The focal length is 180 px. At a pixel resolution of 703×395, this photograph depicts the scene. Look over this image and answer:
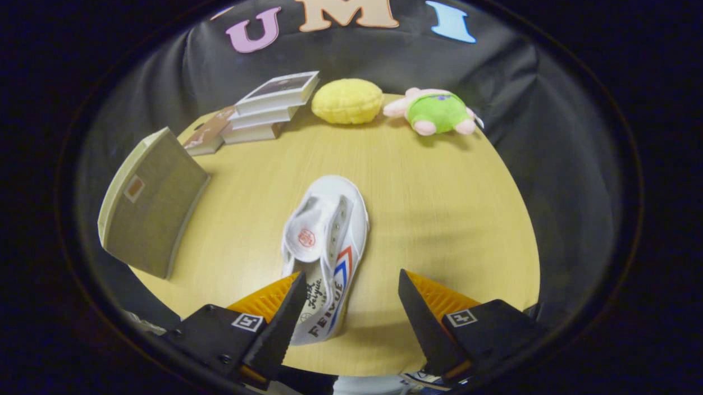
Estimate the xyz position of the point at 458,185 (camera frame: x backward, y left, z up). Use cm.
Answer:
(-28.6, -18.8, 2.5)

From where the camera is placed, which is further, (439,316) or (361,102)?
(361,102)

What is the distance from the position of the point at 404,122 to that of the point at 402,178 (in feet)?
0.714

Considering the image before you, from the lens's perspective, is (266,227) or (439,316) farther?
(266,227)

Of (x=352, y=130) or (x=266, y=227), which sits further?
(x=352, y=130)

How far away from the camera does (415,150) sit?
0.346m

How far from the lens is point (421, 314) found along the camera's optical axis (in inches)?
3.27

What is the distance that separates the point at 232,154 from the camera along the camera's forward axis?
1.241ft

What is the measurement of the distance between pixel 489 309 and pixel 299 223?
0.585ft

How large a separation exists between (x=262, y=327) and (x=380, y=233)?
0.205 m

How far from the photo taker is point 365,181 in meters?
0.302

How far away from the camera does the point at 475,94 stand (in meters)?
0.500

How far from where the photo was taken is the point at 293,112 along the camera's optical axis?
386 millimetres

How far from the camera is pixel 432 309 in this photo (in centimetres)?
7.9

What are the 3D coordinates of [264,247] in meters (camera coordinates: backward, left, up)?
(-0.240, 0.129, -0.082)

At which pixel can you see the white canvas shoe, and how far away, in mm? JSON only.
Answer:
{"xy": [327, 243], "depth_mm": 165}

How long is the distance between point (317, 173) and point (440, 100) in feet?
1.019

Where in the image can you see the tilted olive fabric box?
[150,204]

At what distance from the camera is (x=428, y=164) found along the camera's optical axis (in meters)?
0.319
